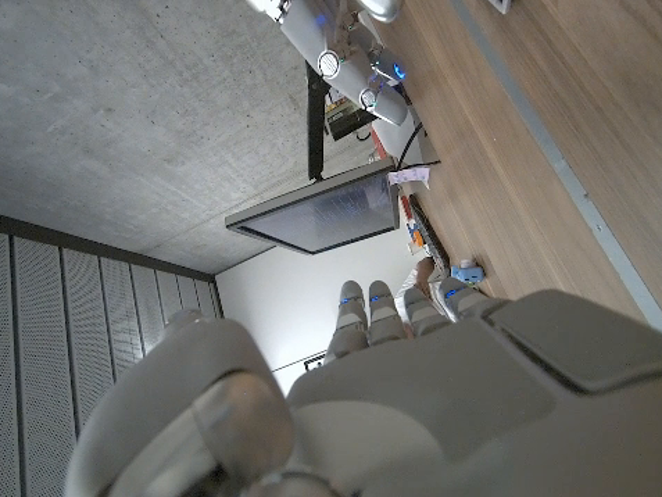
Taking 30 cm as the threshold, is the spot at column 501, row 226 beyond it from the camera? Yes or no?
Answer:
Yes
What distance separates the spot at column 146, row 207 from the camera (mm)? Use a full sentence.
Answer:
Measured from the camera, the spot at column 146, row 207 is 1605 mm away.
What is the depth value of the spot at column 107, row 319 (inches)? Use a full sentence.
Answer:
The z-distance from the camera to the spot at column 107, row 319 is 61.1 in.
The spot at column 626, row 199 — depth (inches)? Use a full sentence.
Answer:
In this image, the depth of the spot at column 626, row 199 is roughly 8.5 in.
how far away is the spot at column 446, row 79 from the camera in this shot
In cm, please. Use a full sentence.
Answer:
The spot at column 446, row 79 appears at a camera distance of 42.1 cm.
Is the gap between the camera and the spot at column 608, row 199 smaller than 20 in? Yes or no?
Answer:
Yes
